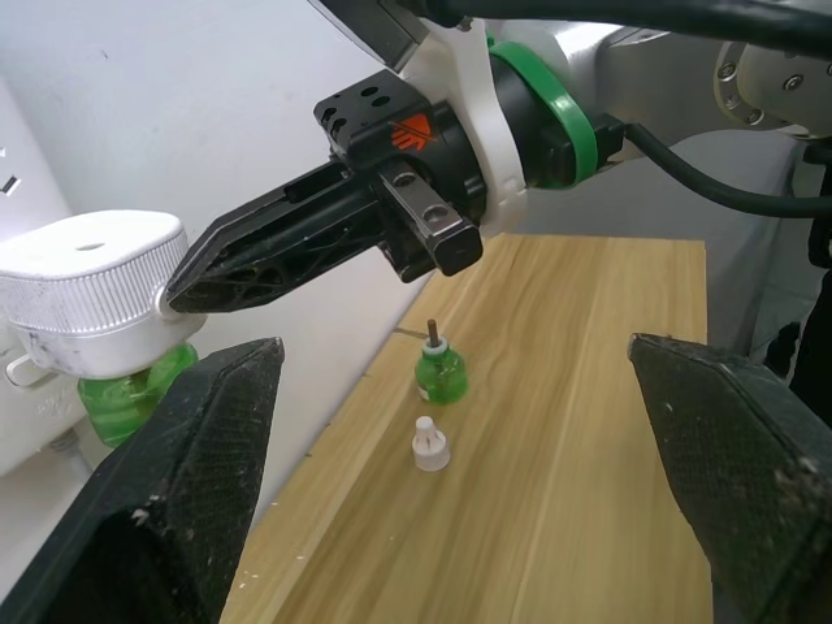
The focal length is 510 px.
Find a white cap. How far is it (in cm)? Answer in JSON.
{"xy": [432, 451], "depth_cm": 38.2}
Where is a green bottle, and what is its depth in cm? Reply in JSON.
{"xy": [440, 369], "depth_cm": 44.1}
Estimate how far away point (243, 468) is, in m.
0.078
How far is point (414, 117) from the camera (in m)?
0.151
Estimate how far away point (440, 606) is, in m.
0.304
